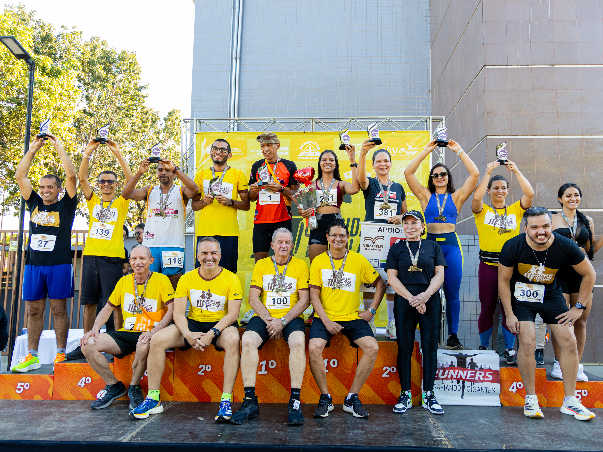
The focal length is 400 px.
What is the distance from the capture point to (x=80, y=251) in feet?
31.3

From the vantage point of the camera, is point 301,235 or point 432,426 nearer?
point 432,426

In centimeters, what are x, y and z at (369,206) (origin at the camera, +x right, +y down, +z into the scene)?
(72, -21, 417)

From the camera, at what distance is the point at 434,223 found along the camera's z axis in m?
3.99

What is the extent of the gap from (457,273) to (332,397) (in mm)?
1684

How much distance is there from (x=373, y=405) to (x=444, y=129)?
9.47 ft

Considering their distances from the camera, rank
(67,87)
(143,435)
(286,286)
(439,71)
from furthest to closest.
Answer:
(67,87)
(439,71)
(286,286)
(143,435)

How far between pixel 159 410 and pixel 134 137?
48.9 feet

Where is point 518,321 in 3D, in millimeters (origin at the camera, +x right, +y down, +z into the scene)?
(1853, 816, 3334)

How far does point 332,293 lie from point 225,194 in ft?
5.49

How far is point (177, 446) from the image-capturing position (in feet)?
8.94

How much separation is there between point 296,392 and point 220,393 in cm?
98

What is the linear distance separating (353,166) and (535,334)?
249cm

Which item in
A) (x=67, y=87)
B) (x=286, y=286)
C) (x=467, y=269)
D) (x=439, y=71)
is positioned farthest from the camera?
(x=67, y=87)

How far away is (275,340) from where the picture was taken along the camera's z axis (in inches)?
152

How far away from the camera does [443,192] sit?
408 centimetres

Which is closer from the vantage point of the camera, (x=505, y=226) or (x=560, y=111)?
(x=505, y=226)

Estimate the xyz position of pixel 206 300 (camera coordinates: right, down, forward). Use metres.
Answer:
(-0.86, 0.67, 3.66)

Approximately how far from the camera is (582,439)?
2.79 metres

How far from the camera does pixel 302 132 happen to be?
20.7 ft

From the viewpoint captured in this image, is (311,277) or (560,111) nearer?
(311,277)

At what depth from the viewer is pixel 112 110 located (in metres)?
15.6

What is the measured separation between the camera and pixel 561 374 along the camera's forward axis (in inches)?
149
